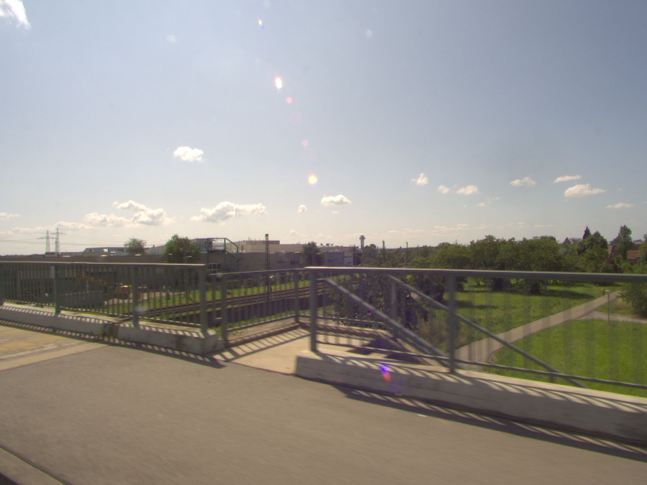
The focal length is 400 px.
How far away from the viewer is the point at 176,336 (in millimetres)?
44052

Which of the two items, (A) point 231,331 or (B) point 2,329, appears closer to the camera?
(B) point 2,329

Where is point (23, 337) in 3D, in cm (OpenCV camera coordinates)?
(-476, 146, 660)

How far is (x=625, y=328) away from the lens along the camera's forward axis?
144ft

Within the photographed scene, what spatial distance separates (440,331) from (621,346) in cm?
1641

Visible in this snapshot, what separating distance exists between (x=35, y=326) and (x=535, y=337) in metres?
42.4

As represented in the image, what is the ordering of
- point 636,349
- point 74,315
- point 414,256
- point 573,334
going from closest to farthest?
point 74,315 → point 636,349 → point 573,334 → point 414,256

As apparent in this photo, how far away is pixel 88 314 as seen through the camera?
24.0 ft

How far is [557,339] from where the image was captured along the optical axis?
38980 millimetres

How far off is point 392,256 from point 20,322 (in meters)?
28.5

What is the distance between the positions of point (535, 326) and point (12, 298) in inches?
1992

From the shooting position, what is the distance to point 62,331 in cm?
695

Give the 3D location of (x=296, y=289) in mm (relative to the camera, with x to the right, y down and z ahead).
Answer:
(-463, 800, 7128)

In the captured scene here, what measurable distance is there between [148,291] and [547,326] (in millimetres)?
51527

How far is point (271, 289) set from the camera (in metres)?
6.54

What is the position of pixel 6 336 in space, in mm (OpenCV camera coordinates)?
(-5088, 1461, 6703)

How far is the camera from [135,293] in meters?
6.31

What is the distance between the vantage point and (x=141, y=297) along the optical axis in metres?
6.13

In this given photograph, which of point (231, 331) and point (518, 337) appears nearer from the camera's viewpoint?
point (518, 337)

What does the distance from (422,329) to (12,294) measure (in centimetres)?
3388

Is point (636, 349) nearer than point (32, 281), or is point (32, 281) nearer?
point (32, 281)

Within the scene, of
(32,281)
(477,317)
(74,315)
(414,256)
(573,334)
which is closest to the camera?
(74,315)

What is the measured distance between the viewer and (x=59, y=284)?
7.75m
